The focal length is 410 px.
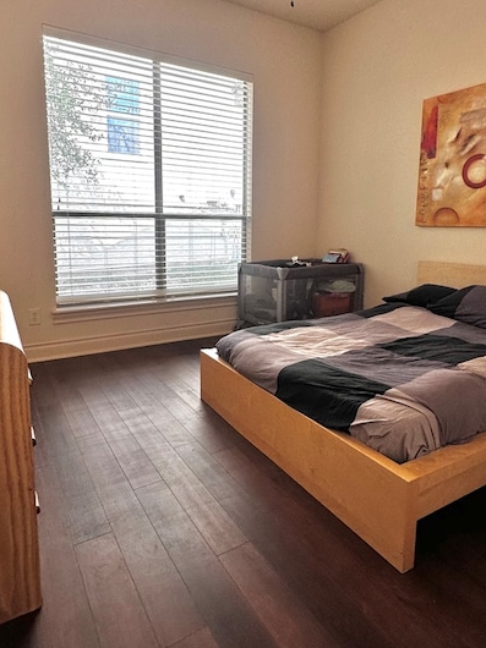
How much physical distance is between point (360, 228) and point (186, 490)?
3001 millimetres

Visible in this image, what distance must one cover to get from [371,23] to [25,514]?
14.0 ft

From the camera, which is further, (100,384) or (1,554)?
(100,384)

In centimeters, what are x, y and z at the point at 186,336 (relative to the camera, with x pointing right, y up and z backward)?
(-52, -8, -386)

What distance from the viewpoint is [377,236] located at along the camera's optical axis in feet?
12.1

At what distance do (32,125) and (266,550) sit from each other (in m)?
3.07

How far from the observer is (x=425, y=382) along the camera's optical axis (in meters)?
1.56

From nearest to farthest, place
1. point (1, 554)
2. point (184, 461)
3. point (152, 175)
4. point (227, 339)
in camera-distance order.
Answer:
point (1, 554) → point (184, 461) → point (227, 339) → point (152, 175)

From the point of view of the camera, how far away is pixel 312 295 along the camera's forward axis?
3644 millimetres

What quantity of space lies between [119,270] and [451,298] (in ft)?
8.42

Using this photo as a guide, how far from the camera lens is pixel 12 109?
9.08ft

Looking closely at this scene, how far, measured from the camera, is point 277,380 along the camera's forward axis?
1830 mm

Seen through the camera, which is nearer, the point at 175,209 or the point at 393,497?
the point at 393,497

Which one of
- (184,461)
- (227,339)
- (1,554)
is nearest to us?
(1,554)

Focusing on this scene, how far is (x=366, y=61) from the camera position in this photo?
348cm

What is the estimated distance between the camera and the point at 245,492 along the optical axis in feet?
5.62

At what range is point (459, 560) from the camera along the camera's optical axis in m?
1.39

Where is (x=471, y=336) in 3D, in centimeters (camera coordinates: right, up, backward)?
(127, -5, -224)

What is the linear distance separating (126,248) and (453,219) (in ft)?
8.63

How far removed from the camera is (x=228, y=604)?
4.08 ft

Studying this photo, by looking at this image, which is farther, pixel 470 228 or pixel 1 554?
pixel 470 228

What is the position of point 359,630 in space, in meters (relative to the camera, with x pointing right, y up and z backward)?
(0.31, -0.79, -1.16)

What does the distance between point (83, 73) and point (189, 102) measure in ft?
2.86
